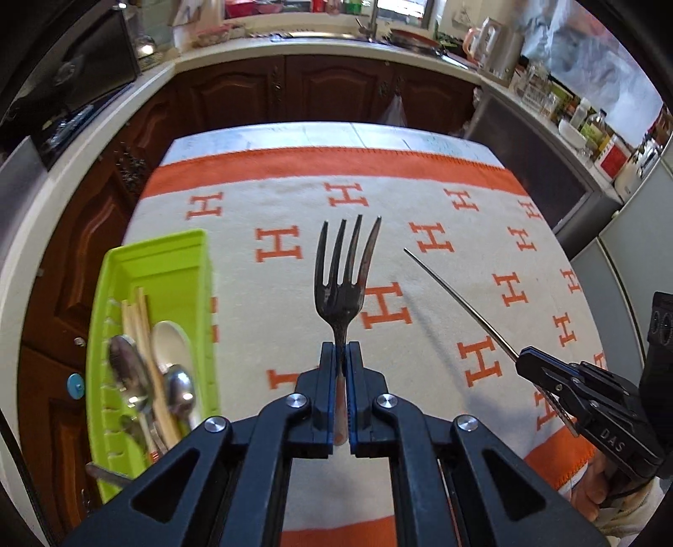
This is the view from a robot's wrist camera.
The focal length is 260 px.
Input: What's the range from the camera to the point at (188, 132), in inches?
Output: about 26.9 in
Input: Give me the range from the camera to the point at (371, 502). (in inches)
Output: about 6.0 in
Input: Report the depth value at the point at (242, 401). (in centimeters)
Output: about 18.5 cm
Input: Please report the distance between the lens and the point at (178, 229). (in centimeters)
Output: about 25.9 cm
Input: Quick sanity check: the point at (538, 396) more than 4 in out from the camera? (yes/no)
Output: yes
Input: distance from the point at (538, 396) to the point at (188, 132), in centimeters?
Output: about 110.3 cm
